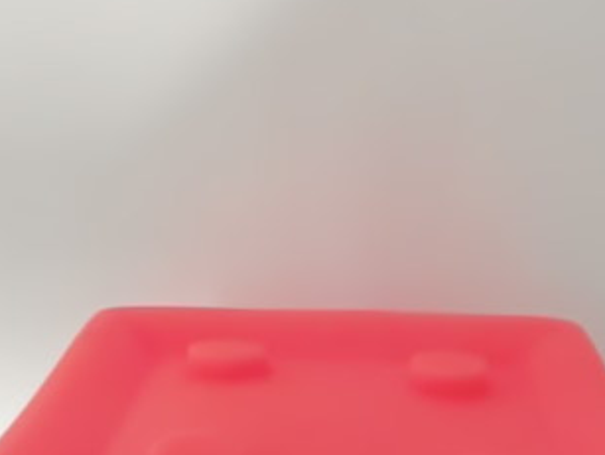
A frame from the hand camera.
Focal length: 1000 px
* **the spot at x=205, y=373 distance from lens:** 9.2 centimetres
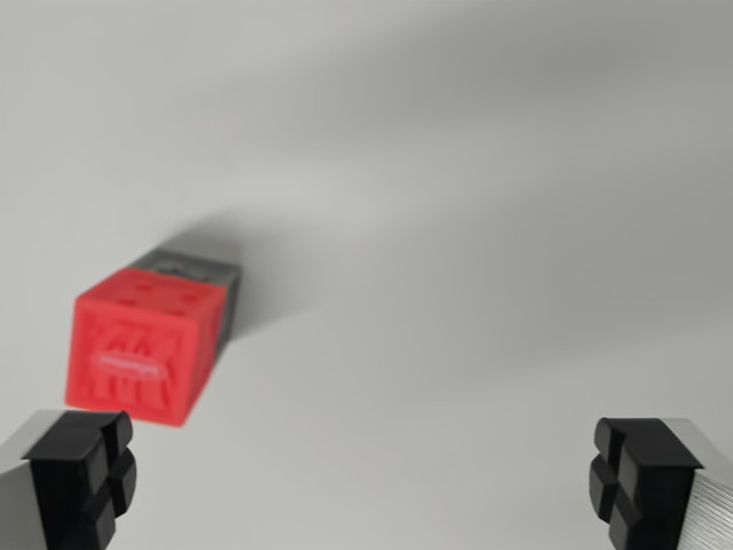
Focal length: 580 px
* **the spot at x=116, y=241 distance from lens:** 35.5 centimetres
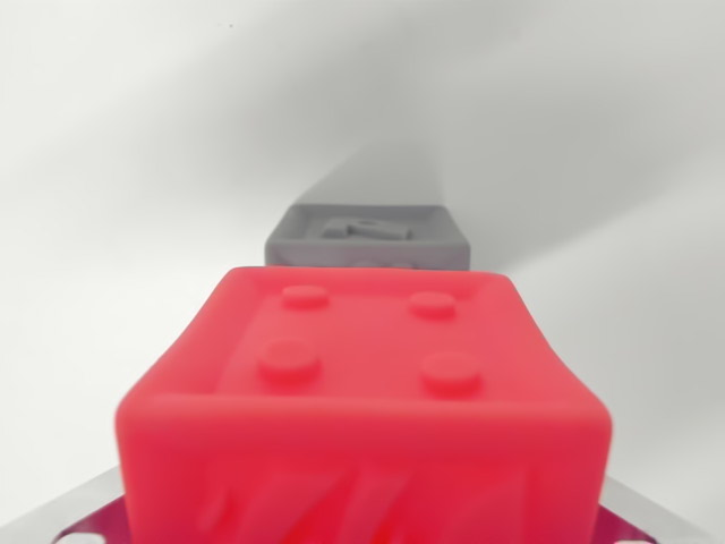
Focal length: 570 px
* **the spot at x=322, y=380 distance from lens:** 7.1 centimetres
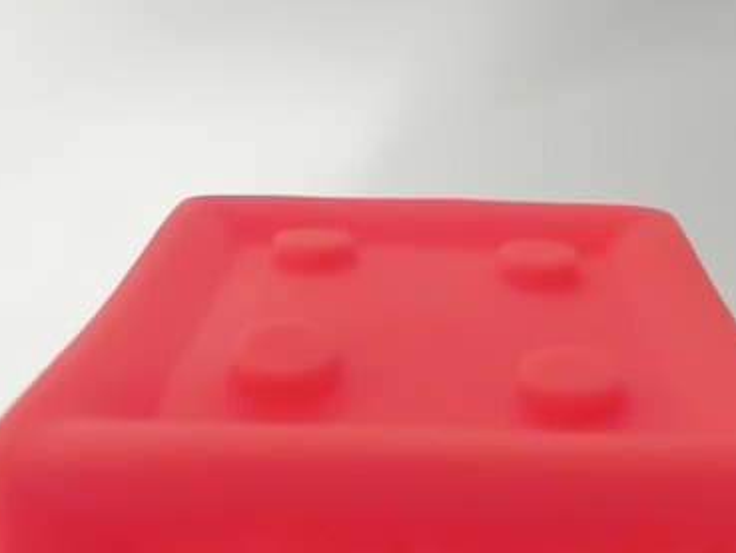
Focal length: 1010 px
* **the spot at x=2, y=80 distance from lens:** 22.6 centimetres
